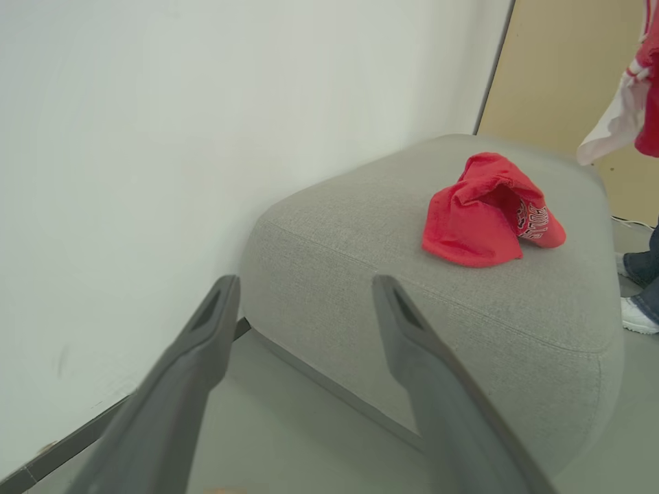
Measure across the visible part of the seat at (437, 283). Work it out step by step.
True size: about 54.1 cm
Opposite edges: (250, 232), (622, 335)
Apparent size = sqrt((622 - 250)^2 + (335 - 232)^2) = 386 px
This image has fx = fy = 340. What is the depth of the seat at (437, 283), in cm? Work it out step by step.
Distance from the camera = focal length * true size / apparent size = 340 * 54.1 / 386 = 47.7 cm
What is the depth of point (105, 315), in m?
0.485
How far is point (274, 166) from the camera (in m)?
0.657
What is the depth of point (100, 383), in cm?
52.1
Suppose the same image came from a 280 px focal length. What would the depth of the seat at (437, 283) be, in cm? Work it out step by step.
Distance from the camera = focal length * true size / apparent size = 280 * 54.1 / 386 = 39.2 cm
